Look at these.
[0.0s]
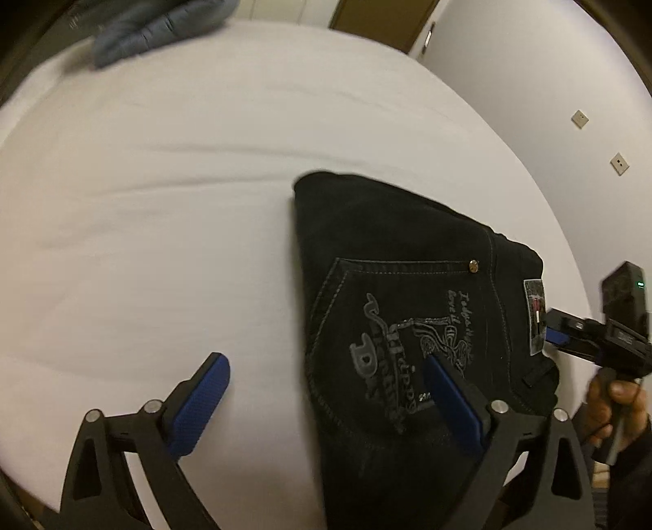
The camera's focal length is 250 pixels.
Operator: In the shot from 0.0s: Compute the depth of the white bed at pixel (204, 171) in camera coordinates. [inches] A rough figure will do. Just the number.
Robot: 7
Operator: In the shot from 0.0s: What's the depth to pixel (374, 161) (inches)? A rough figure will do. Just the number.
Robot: 9
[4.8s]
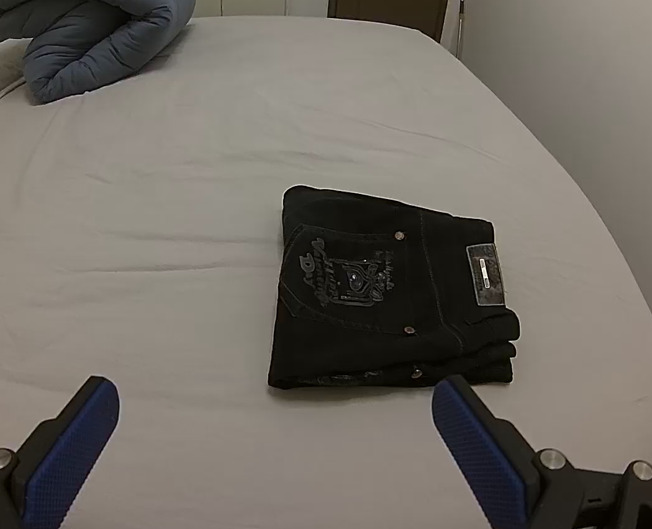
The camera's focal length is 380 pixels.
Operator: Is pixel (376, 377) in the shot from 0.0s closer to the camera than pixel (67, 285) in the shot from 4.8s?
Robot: yes
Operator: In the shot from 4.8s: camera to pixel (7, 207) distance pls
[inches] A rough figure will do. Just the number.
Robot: 16
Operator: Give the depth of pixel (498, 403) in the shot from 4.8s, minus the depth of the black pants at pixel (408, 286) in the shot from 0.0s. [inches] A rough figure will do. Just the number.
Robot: 8
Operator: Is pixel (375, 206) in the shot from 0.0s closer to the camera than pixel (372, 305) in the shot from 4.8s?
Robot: yes
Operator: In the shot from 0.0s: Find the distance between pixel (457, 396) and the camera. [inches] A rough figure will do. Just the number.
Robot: 3
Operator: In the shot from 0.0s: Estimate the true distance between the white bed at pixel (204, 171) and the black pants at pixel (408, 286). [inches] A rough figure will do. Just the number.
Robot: 7
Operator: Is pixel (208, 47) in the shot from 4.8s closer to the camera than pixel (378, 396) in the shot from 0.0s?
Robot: no
